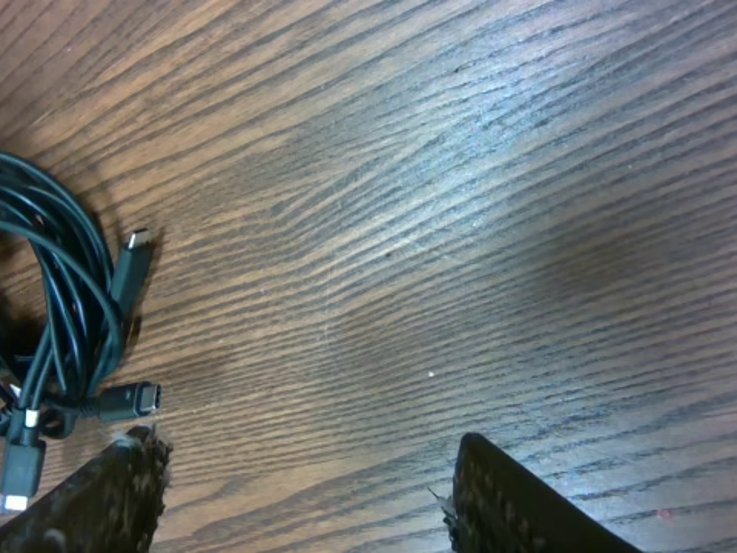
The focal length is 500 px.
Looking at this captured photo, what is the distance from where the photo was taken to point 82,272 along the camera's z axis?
6.79 inches

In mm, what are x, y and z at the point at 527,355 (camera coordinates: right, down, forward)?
(46, 23, 151)

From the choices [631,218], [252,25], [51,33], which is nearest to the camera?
[631,218]

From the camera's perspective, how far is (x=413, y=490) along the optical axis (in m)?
0.169

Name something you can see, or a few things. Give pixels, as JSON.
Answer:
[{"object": "cables", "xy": [0, 292]}]

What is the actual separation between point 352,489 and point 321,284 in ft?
0.241

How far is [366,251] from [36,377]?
0.136 metres

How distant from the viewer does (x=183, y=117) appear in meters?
0.171

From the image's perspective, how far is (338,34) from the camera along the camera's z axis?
0.151 m

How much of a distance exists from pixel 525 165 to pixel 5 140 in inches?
8.20

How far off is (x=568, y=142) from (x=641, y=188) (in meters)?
0.022

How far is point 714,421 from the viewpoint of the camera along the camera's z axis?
0.141m

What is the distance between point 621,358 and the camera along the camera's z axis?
5.68 inches

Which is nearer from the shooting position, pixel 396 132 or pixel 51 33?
pixel 396 132

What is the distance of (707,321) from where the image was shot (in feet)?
0.450

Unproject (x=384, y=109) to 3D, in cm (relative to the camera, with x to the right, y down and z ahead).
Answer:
(0.5, -5.0, 15.1)

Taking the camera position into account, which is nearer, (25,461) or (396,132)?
(396,132)

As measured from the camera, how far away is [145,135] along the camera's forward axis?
0.177 meters
